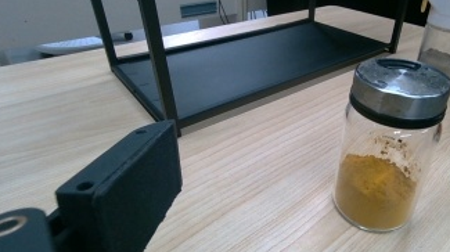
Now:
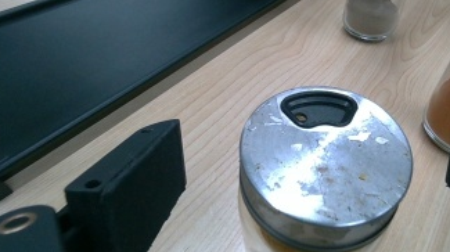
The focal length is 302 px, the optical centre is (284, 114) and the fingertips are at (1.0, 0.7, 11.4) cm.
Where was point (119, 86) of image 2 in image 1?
[249, 89]
